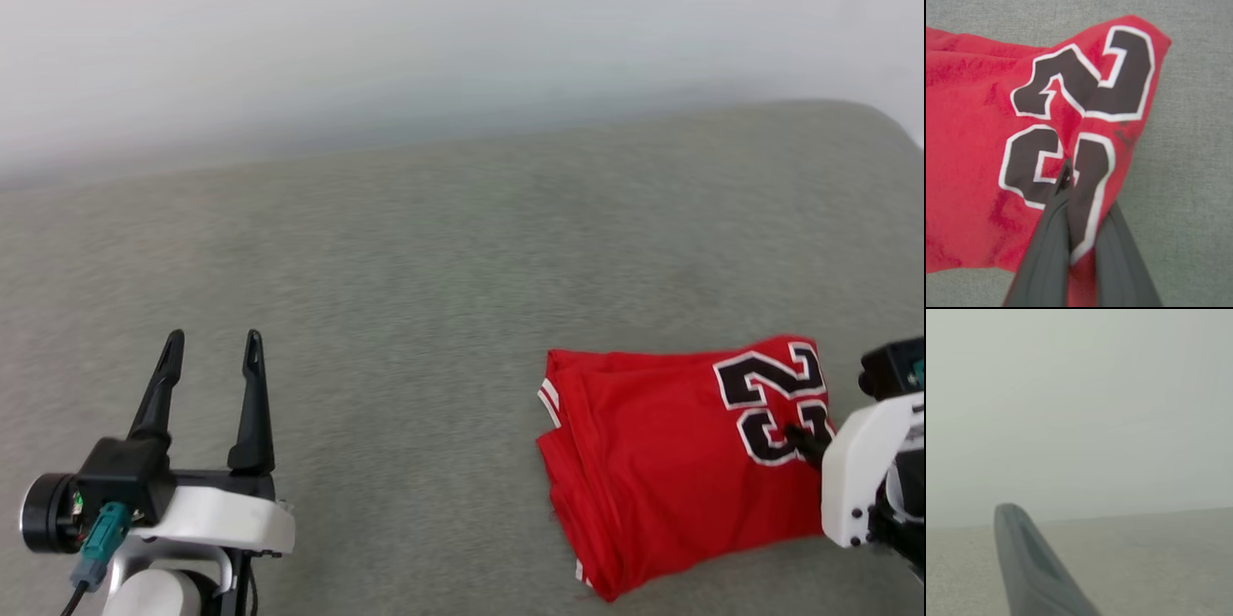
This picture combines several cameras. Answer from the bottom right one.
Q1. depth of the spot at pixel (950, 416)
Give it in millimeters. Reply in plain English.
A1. From the lens, the spot at pixel (950, 416) is about 573 millimeters away.

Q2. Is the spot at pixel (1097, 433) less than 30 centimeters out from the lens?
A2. no

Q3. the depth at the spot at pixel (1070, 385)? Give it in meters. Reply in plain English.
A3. Along the camera's viewing axis, the spot at pixel (1070, 385) is 0.644 meters out.

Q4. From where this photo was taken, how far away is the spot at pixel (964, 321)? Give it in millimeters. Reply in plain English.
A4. In camera coordinates, the spot at pixel (964, 321) has a depth of 542 millimeters.

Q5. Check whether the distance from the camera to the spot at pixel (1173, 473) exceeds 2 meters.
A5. no

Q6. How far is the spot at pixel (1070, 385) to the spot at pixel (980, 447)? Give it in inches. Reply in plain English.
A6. Between the spot at pixel (1070, 385) and the spot at pixel (980, 447), the distance is 5.8 inches.

